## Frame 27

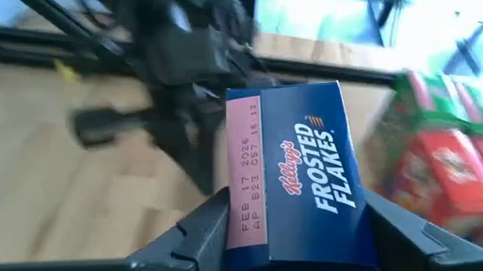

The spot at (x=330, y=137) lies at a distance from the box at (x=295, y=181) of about 0.8 inches.
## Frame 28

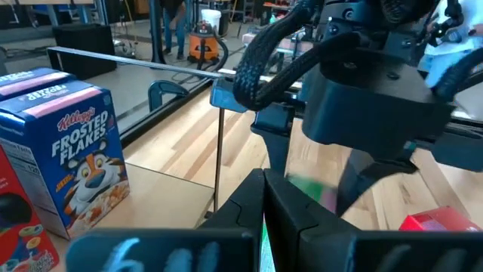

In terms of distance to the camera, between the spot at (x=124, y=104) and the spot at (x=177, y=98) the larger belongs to the spot at (x=124, y=104).
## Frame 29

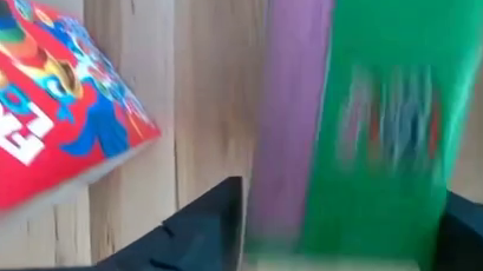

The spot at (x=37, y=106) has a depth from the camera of 4.7 inches.
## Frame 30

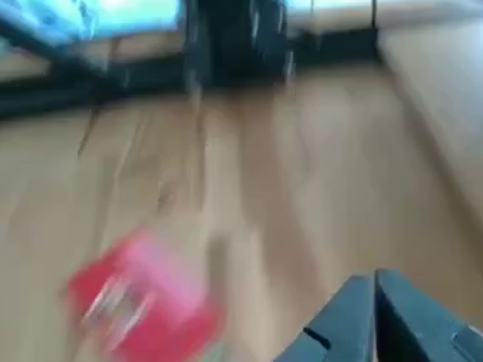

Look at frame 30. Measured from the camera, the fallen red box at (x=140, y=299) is 8.4 inches away.
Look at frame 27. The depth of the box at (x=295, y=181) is 3.5 inches.
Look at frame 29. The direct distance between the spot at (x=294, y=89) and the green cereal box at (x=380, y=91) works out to 0.6 inches.
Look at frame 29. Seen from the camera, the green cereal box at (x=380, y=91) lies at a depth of 2.7 inches.
